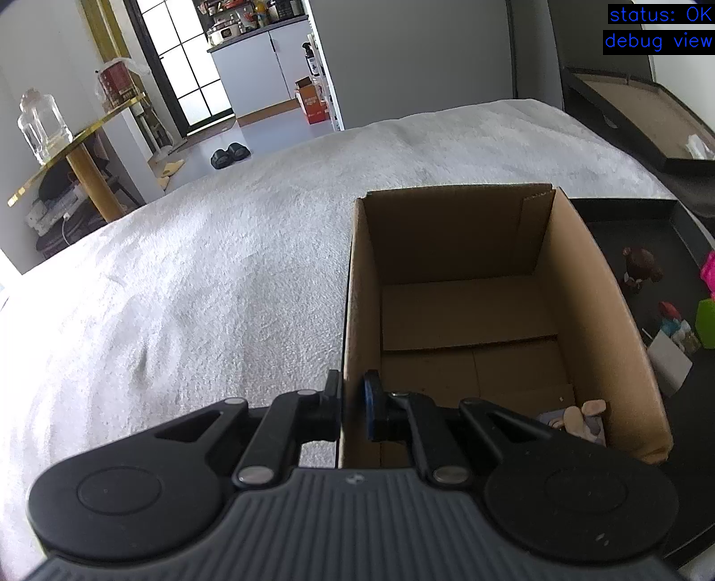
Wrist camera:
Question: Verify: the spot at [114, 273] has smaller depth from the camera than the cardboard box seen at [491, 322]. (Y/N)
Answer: N.

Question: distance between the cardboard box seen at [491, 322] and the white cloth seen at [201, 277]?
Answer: Around 13.2 inches.

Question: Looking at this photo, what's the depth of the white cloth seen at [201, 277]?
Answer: Around 15.4 inches.

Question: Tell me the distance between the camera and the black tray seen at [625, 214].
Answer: Around 10.8 inches.

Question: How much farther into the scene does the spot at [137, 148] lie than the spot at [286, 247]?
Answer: Around 41.7 inches.

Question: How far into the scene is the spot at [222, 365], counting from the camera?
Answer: Around 11.2 inches.

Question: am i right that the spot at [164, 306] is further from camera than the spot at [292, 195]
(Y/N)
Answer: N.

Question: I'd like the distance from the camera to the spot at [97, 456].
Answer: Around 2.0 inches.

